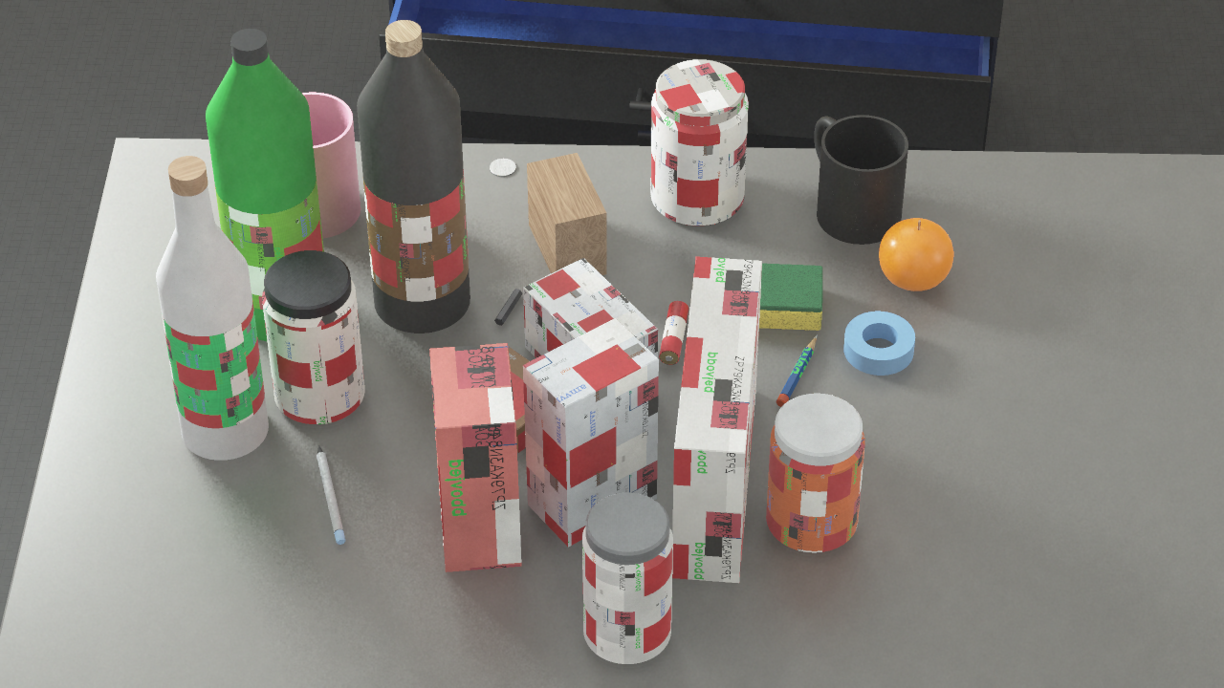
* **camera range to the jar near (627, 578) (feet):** 7.0
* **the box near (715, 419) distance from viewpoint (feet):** 7.2
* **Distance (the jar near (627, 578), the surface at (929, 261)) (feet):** 1.7
